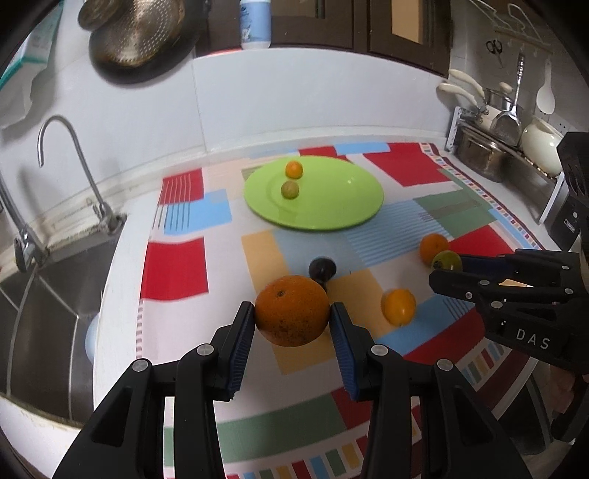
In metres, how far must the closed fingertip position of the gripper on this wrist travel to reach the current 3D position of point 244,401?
0.10

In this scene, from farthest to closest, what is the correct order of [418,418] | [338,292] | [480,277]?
1. [338,292]
2. [418,418]
3. [480,277]

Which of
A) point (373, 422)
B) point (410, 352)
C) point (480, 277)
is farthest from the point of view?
point (410, 352)

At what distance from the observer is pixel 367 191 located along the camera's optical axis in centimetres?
34.1

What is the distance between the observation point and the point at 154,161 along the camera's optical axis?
0.38 metres

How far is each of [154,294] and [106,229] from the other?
0.25 m

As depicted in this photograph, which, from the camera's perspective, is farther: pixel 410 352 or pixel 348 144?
pixel 348 144

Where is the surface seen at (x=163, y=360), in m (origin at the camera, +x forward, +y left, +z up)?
(0.171, 0.121, -0.104)

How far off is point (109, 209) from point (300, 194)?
14.23 inches

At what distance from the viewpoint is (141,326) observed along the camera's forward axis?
0.18 metres

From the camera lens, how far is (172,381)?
6.4 centimetres

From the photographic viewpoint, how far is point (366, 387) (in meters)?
0.06

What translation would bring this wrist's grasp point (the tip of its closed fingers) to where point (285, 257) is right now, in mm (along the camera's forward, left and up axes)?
(134, 8, 26)

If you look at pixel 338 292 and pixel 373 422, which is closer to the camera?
pixel 373 422

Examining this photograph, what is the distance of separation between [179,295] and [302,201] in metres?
0.22

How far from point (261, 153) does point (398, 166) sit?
30.1cm

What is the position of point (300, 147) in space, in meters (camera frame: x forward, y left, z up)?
(0.455, -0.018, 0.223)

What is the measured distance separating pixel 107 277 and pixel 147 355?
0.16 m

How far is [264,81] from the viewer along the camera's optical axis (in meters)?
0.34

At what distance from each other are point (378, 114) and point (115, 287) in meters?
0.64

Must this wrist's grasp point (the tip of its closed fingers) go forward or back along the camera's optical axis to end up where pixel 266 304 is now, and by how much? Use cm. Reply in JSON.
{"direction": "back", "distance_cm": 1.9}

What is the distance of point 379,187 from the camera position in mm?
338

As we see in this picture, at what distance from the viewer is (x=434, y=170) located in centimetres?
44.7

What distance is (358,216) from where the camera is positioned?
0.29 m

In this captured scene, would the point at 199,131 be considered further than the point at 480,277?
Yes

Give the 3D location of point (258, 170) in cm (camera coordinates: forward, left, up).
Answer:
(38.1, 5.8, 14.1)

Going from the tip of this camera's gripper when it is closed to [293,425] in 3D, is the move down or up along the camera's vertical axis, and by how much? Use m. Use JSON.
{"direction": "down", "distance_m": 0.103}
